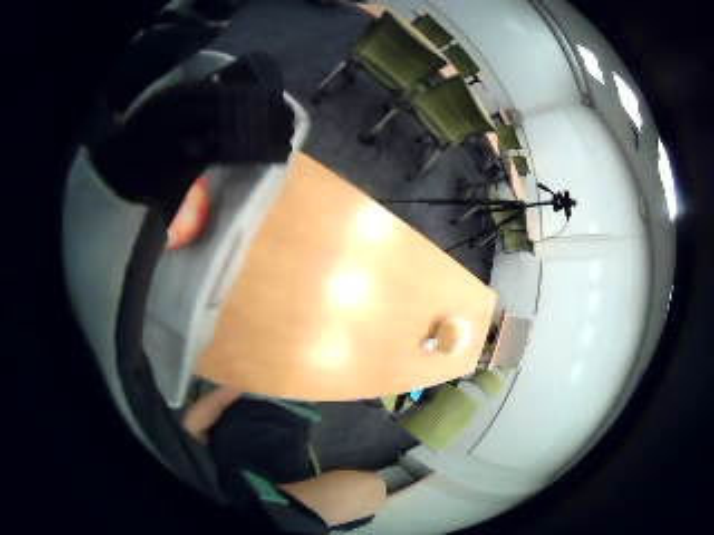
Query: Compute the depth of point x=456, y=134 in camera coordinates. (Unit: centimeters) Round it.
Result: 88 centimeters, roughly.
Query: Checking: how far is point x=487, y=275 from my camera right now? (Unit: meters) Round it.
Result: Around 2.36 meters.
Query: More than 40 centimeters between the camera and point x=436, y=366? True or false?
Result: true
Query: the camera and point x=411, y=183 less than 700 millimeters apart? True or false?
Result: false
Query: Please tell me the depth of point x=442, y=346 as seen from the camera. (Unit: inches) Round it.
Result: The depth is 17 inches.
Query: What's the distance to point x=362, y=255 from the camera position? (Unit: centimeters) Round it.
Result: It's roughly 34 centimeters from the lens.
